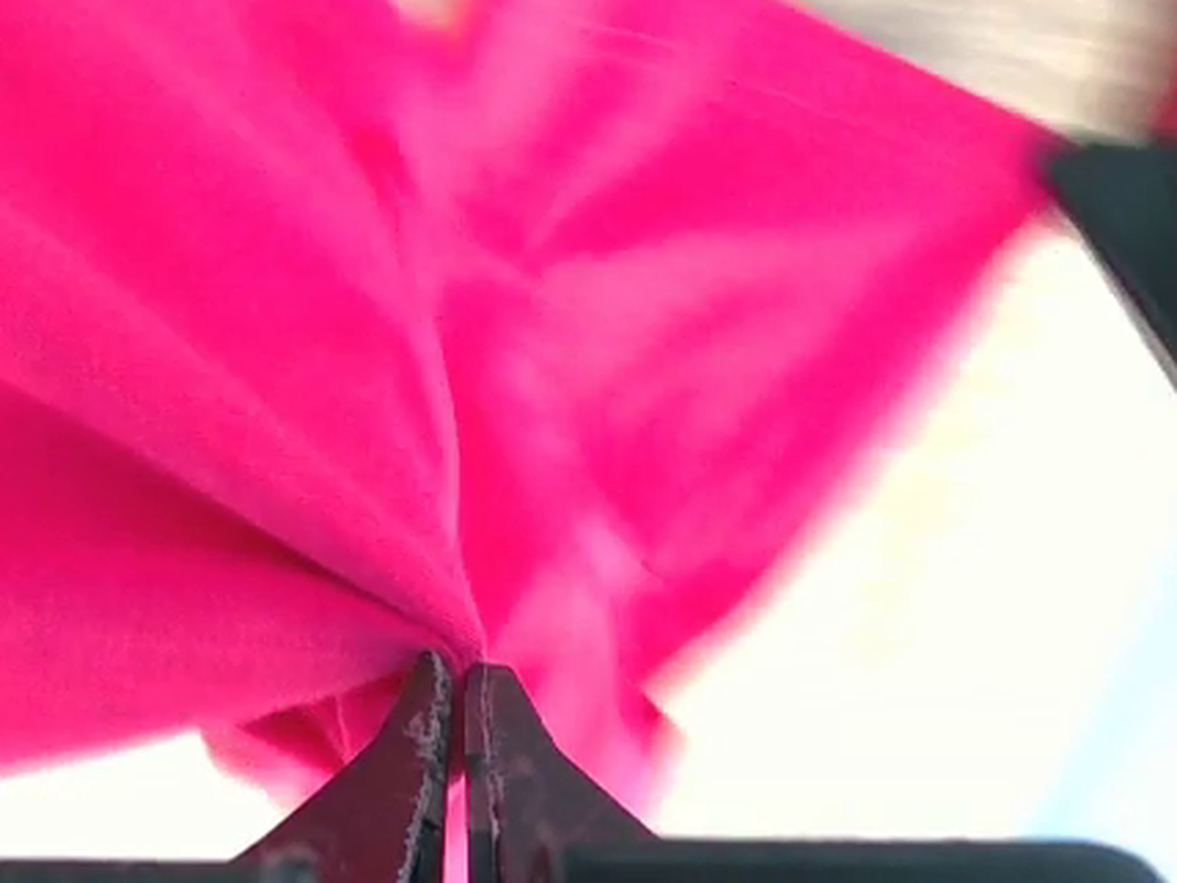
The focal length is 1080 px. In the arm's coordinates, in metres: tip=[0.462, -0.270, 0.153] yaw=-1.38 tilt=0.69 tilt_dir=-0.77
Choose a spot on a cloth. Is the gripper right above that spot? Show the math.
Cloth: at (141, 336)
Where the gripper would land: (194, 437)
Offset right in the picture ~ -0.006 m
Offset up in the picture ~ 0.022 m
Picture right, in the arm's axes = (cos(yaw), sin(yaw)) = (cos(-1.38), sin(-1.38)) = (0.190, -0.982)
Picture up, in the arm's axes = (-sin(yaw), cos(yaw)) = (0.982, 0.190)
Move = offset right * picture right + offset up * picture up = -0.006 * (0.190, -0.982) + 0.022 * (0.982, 0.190) = (0.020, 0.010) m
New position = tip + move = (0.462, -0.270) + (0.020, 0.010) = (0.482, -0.260) m
Length of the move = sqrt(0.020**2 + 0.010**2) = 0.022 m
Lined up (within 0.02 m)? 0.022 >= 0.02, so no
